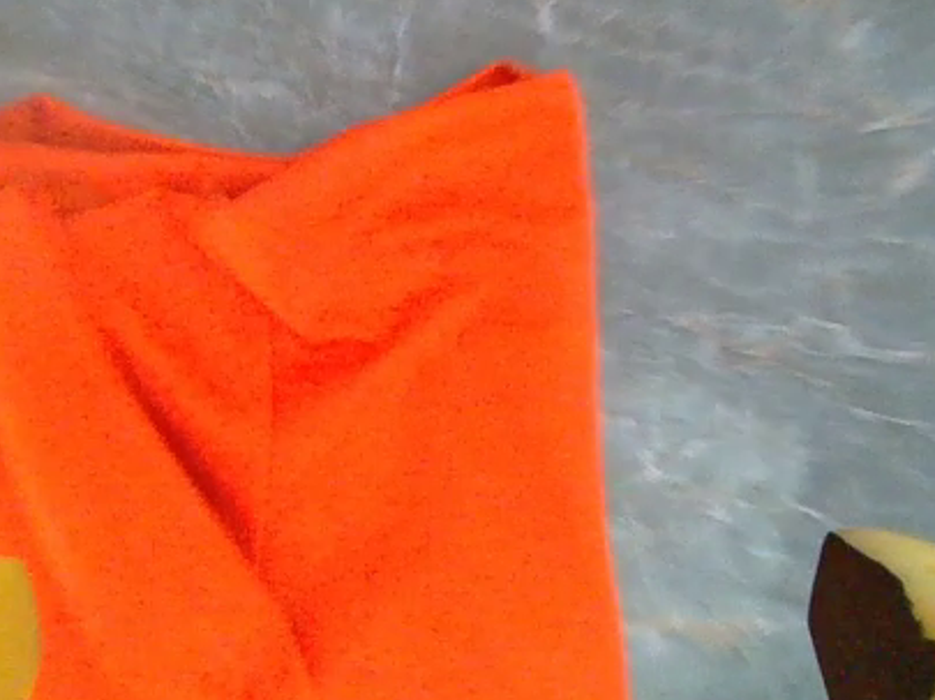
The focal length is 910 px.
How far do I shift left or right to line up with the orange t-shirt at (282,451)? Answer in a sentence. The left/right gap between the gripper fingers and the orange t-shirt at (282,451) measures 3.7 centimeters to the left.
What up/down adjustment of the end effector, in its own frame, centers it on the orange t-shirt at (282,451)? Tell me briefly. Move 8.3 centimeters down.
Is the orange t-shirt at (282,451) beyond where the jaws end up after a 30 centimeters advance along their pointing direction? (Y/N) N
